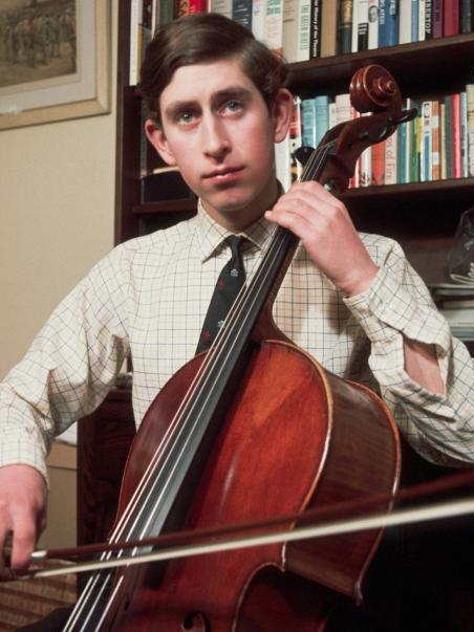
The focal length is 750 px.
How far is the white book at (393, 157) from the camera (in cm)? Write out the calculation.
Opposite edges: (397, 129), (395, 184)
True size ≈ 10.9 cm
Size in pixels = √((397 − 395)² + (184 − 129)²) = 55 px
Depth = focal length × true size / size in pixels = 750 × 10.9 / 55 = 148.6 cm
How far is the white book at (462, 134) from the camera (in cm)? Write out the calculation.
Opposite edges: (462, 92), (462, 177)
True size ≈ 16.2 cm
Size in pixels = 177 − 92 = 85 px
Depth = focal length × true size / size in pixels = 750 × 16.2 / 85 = 142.9 cm
